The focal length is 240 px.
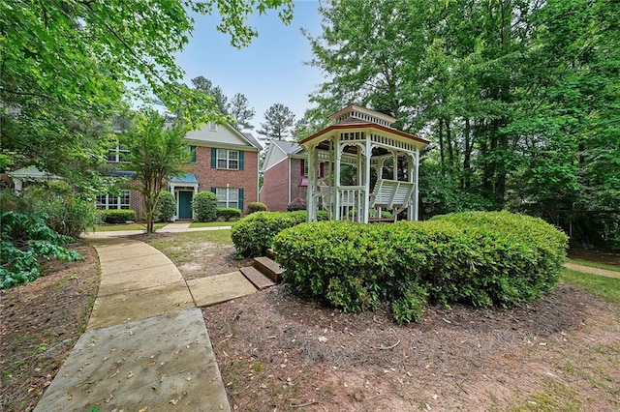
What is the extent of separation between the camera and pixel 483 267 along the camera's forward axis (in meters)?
3.16

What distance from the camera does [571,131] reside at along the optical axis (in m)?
6.99

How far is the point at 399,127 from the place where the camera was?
10.3m

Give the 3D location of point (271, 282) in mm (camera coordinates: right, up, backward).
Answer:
(-618, -1244, -3846)

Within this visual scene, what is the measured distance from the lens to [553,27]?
7.46 meters

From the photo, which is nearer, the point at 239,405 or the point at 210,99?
the point at 239,405

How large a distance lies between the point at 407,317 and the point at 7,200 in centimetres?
743

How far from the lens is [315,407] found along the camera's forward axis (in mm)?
1635

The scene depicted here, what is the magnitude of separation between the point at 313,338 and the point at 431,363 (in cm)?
110

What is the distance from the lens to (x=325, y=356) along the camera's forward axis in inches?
85.7

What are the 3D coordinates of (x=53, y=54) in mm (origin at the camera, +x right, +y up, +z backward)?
(-2871, 1699, -2668)

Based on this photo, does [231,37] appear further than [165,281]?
Yes

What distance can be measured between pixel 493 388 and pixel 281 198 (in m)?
17.6

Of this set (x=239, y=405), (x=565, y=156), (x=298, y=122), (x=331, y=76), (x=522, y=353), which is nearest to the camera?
(x=239, y=405)

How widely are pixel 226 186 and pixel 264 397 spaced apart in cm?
1573

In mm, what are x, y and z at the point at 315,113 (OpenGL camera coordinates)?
(268, 4659, -11992)

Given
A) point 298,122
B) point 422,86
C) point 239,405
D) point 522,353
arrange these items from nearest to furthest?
point 239,405, point 522,353, point 422,86, point 298,122

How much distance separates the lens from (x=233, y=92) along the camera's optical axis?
33.7 metres

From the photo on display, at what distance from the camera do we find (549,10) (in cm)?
734

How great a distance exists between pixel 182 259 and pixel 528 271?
628 cm

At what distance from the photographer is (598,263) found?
6434 millimetres

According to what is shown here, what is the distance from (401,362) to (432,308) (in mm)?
1242

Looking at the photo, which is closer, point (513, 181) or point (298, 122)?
point (513, 181)
